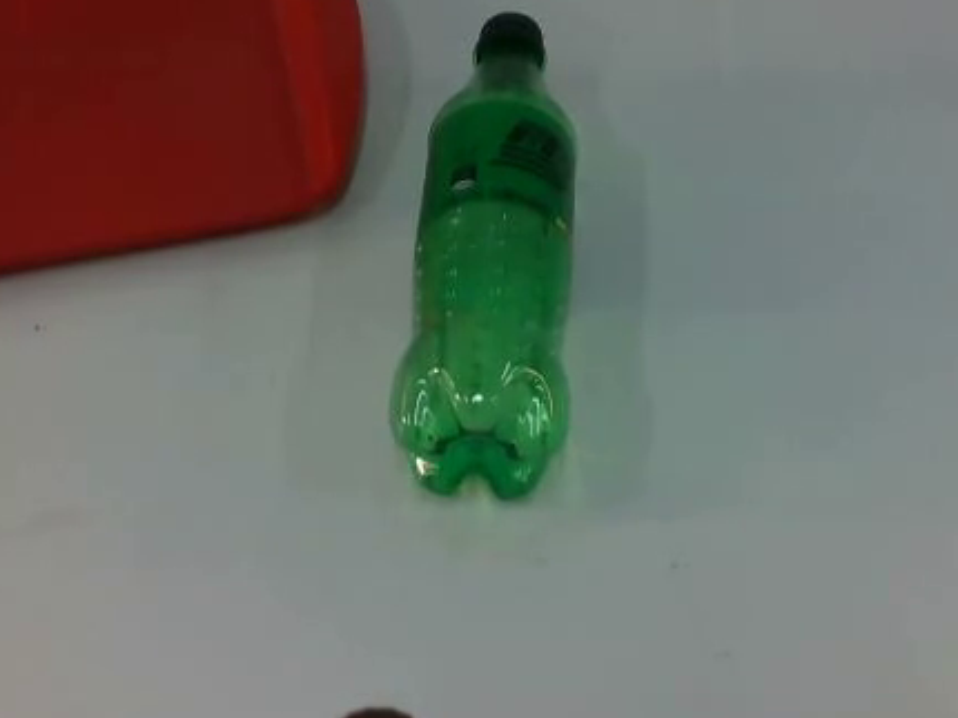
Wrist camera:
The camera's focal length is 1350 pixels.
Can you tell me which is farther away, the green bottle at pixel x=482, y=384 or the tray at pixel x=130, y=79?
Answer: The tray
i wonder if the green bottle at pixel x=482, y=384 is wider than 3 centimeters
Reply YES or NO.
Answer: YES
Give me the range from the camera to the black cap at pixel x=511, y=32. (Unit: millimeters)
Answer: Around 595 millimeters
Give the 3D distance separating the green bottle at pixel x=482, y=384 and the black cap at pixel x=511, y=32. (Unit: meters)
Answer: Around 0.213 meters
